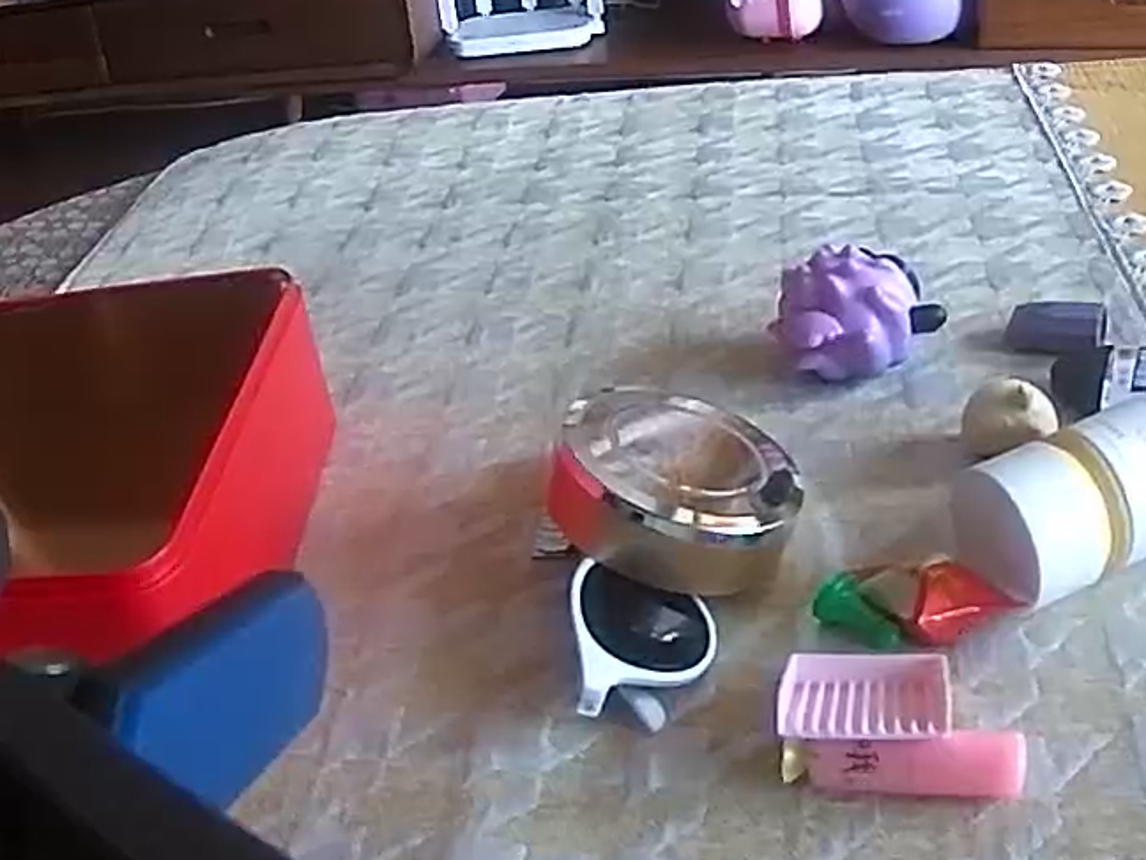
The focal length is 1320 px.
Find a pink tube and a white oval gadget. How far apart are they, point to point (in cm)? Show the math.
Pink tube: pixel (929, 767), depth ≈ 29.8 cm
White oval gadget: pixel (637, 639), depth ≈ 34.5 cm
Offset across the image ≈ 7.6 cm
Depth offset = 34.5 - 29.8 = 4.7 cm
Distance = √(offset across the image² + depth offset²) = √(7.6² + 4.7²) = 8.9 cm
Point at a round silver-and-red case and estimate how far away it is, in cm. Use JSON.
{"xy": [681, 471], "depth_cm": 37.8}
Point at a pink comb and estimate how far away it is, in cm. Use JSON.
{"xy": [867, 696], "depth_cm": 31.7}
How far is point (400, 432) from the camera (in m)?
0.476
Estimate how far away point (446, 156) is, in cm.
71.0
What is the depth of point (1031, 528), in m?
0.338
